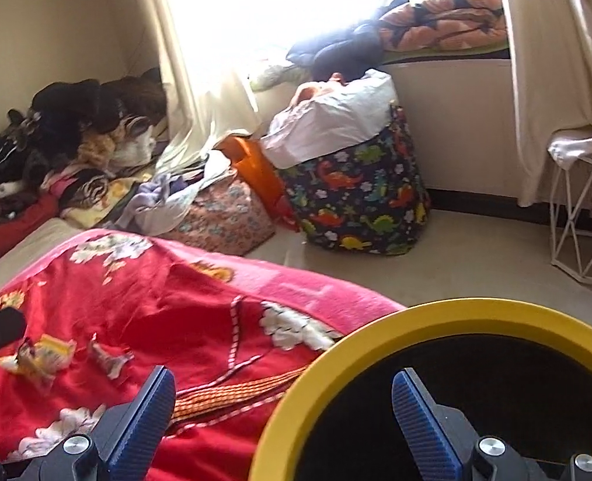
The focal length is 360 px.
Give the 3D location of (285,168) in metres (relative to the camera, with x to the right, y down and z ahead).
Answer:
(-0.037, -0.255, 1.251)

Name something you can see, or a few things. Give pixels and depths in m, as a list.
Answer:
- yellow-rimmed black bin (462, 313): 0.243 m

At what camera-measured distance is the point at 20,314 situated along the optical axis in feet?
0.463

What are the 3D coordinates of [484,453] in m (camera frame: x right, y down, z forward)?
(0.045, 0.048, 0.064)

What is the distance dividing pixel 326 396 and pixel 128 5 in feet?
9.069

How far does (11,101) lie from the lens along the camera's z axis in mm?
1713

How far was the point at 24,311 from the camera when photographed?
49.3 centimetres

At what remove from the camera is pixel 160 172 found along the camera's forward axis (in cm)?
165.2

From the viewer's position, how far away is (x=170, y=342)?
0.338 m

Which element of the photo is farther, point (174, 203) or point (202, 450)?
point (174, 203)

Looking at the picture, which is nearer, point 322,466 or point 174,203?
point 322,466

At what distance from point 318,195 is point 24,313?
0.967 metres

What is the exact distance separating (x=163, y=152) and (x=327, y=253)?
98.1cm

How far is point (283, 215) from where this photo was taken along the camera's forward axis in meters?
1.753

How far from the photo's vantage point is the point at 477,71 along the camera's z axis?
106.8 cm

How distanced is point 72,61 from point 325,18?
6.005ft

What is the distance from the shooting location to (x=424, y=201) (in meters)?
1.322

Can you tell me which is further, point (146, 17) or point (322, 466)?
point (146, 17)
